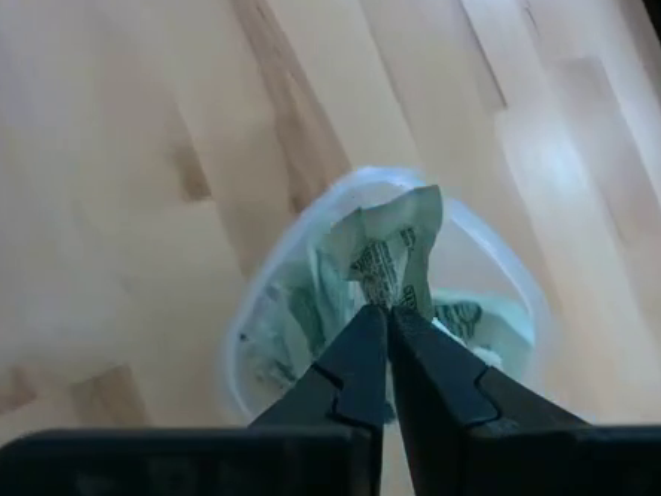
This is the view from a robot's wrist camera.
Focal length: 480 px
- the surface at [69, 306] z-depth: 15 centimeters
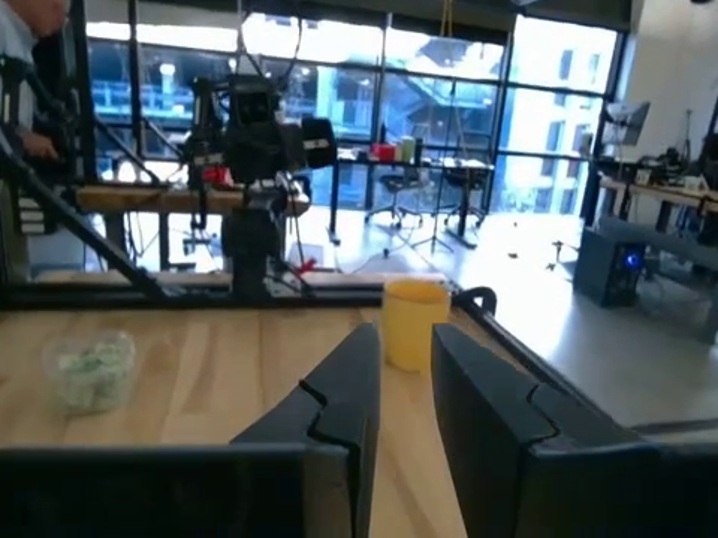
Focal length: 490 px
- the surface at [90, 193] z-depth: 160 centimeters
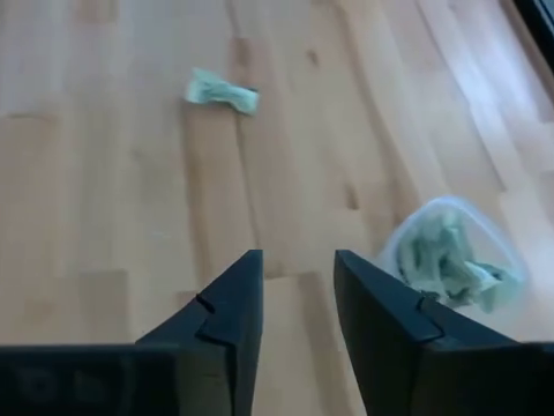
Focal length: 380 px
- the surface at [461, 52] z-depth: 39 centimeters
